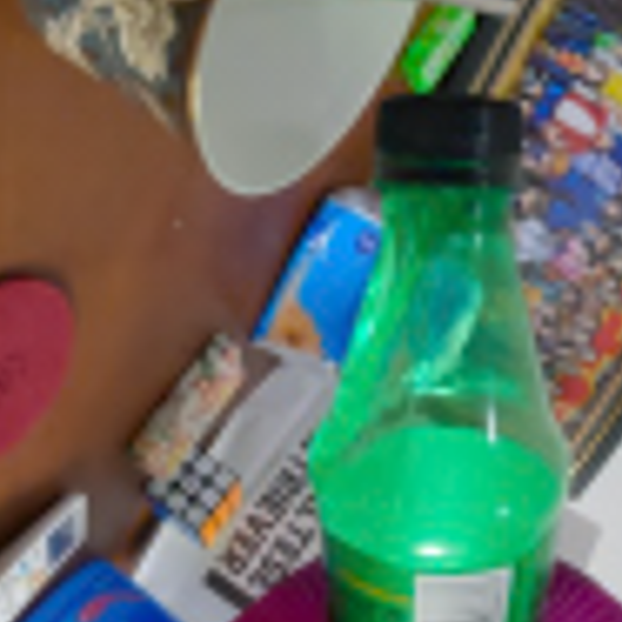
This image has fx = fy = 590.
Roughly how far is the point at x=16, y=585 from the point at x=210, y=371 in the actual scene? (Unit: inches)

Approximately 7.7 inches.

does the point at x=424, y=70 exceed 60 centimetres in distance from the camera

No.

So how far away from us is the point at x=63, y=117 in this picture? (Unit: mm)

Somewhere near 188 millimetres.

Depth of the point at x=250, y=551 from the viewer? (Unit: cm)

It's roughly 46.2 centimetres from the lens.

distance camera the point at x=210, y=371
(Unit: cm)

Roughly 39.3 centimetres from the viewpoint.

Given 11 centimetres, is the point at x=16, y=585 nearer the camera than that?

No.

